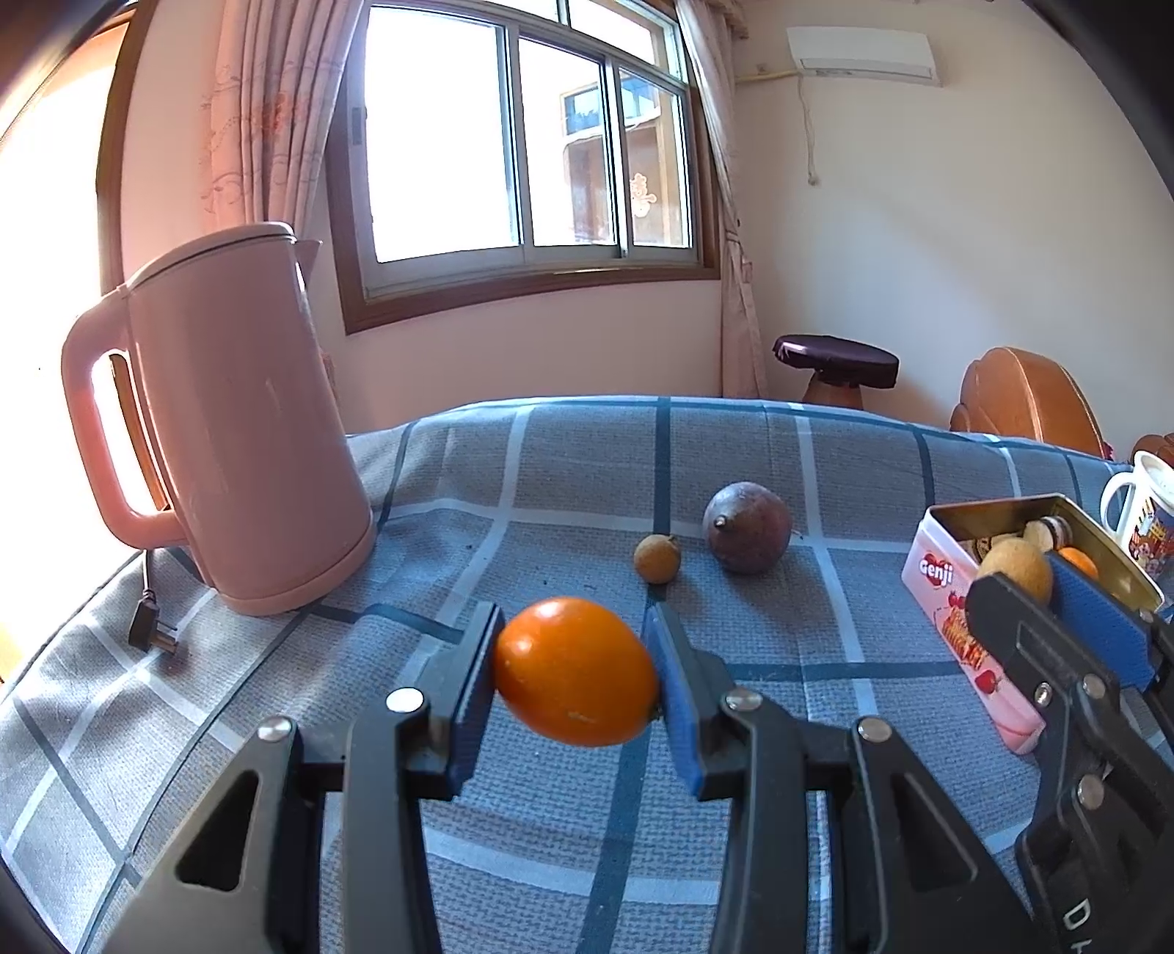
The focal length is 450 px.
Roughly where is the pink kettle relative to the camera, in meters? Use x right, y down, z forward for the axes and give x, y, z.
=> (-0.183, -0.042, 0.196)
